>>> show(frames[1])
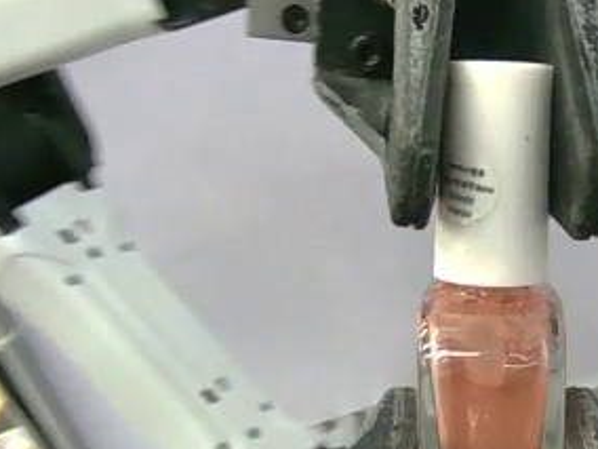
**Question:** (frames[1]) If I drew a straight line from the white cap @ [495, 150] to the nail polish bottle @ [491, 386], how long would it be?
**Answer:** 3.1 cm

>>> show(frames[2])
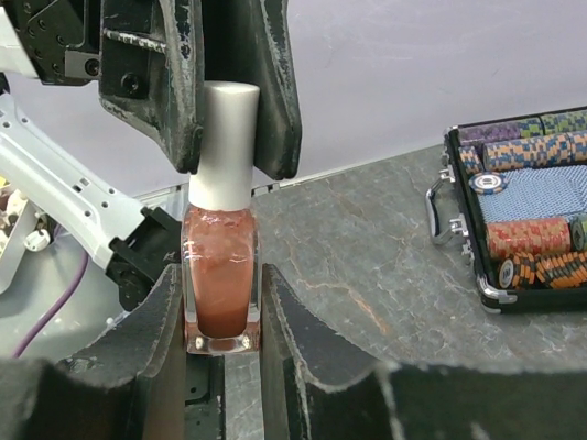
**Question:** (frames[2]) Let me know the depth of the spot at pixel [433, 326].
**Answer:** 47.8 cm

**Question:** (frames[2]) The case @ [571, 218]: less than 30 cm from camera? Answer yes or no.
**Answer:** No

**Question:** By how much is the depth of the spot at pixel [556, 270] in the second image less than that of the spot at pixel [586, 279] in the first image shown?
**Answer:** 32.7 cm

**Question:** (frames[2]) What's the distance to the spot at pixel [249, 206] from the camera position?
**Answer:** 12.4 cm

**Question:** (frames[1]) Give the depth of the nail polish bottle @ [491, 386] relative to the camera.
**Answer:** 11.5 cm

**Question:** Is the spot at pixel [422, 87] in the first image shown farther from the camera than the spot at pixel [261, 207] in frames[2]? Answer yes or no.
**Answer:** No

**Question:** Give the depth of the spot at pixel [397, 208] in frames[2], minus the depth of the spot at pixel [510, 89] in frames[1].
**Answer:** 50.2 cm

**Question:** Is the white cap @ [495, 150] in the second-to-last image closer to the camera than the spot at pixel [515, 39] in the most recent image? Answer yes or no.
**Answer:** Yes

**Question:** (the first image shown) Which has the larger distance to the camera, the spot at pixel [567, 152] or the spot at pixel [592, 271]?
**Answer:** The spot at pixel [592, 271]

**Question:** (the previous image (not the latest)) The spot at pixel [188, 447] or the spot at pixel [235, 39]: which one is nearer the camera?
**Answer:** The spot at pixel [188, 447]

